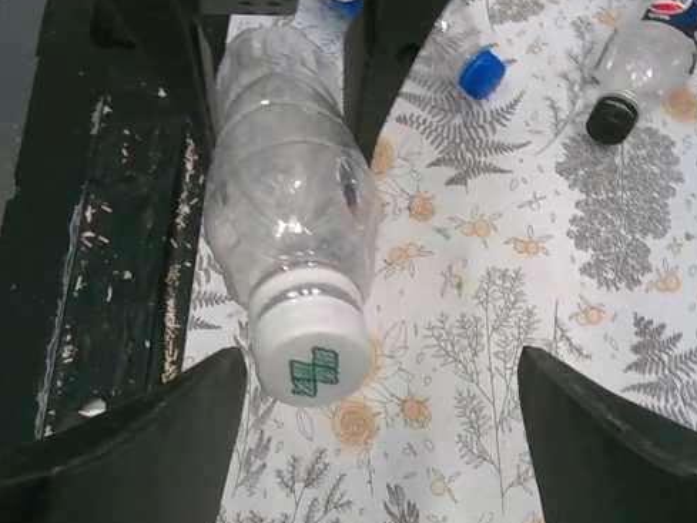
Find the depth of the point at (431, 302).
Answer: 37.0 centimetres
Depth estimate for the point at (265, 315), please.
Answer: 14.0 centimetres
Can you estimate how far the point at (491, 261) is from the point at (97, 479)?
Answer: 32.8 centimetres
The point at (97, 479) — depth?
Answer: 7.7 centimetres
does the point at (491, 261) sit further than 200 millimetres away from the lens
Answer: yes
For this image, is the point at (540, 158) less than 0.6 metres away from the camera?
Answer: yes
